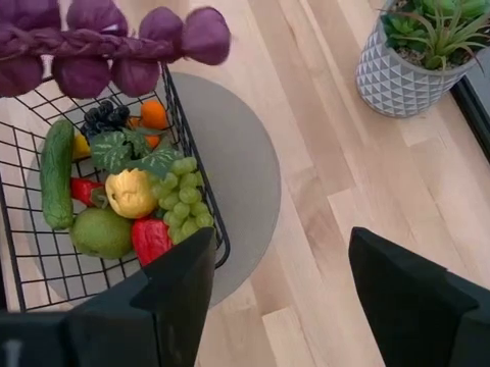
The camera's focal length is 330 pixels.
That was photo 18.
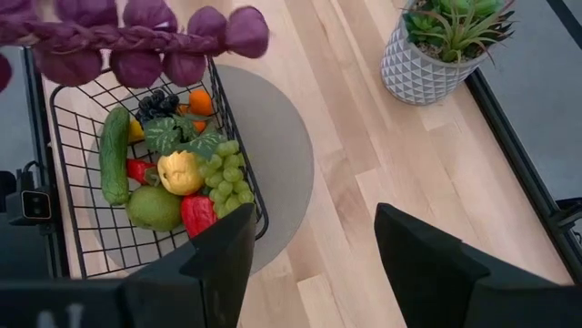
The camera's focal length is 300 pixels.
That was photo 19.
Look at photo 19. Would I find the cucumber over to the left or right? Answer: Left.
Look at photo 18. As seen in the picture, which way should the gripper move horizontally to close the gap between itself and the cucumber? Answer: Left.
